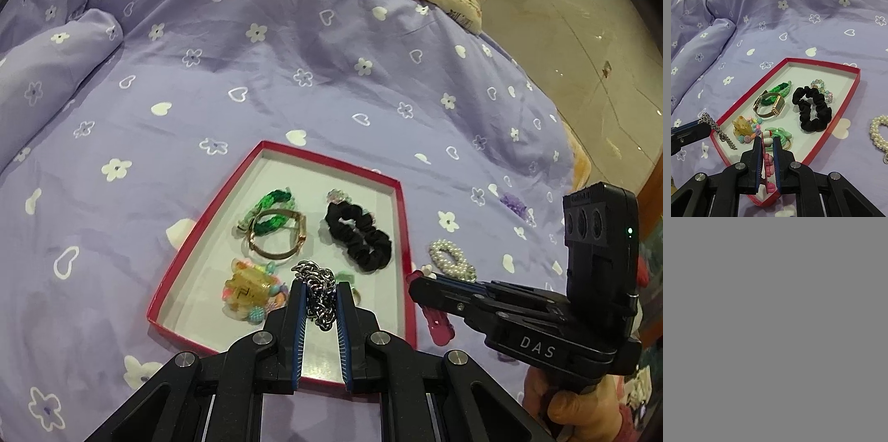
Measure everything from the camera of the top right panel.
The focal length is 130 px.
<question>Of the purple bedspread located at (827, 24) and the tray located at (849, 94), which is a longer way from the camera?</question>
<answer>The purple bedspread is further away.</answer>
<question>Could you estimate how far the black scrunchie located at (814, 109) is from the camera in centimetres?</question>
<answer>The camera is 23.3 cm from the black scrunchie located at (814, 109).</answer>
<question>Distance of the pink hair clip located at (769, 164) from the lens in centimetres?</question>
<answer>Looks like 10.8 cm.</answer>
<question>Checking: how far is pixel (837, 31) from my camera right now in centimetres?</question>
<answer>Looks like 32.9 cm.</answer>
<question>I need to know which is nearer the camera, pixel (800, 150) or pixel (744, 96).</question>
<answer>Pixel (800, 150) is closer to the camera.</answer>
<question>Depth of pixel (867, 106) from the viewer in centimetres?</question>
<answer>Estimated at 19.3 cm.</answer>
